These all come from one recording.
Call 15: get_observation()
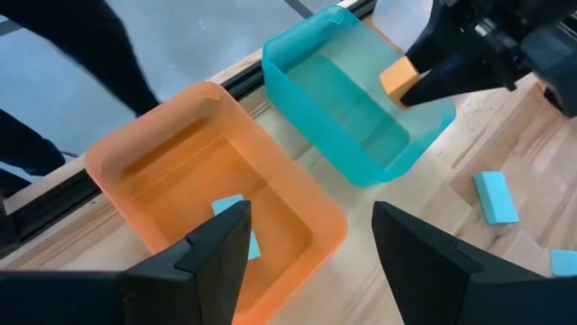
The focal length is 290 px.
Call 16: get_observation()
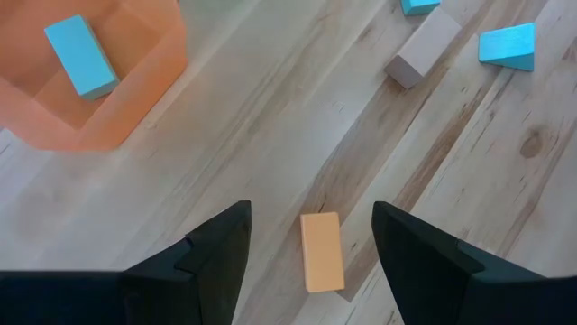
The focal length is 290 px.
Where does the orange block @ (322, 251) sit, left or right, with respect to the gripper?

The answer is right.

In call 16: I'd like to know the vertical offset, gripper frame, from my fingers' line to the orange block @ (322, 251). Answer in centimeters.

Target offset 8.8 centimeters down.

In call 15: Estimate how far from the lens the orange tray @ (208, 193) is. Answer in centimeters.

28.9 centimeters, roughly.

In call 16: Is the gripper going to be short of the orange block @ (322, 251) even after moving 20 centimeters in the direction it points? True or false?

false

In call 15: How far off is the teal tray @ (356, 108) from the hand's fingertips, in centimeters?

I'd put it at 27.7 centimeters.

